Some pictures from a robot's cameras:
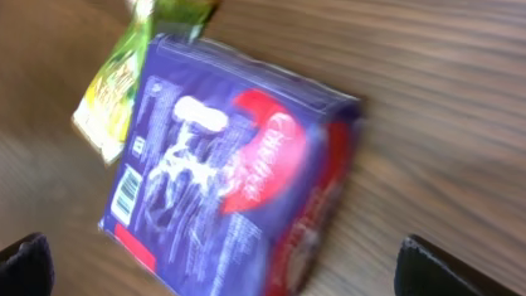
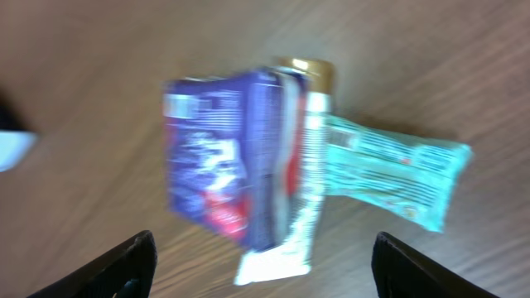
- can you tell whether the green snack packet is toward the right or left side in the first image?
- left
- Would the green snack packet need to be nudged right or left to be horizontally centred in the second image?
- left
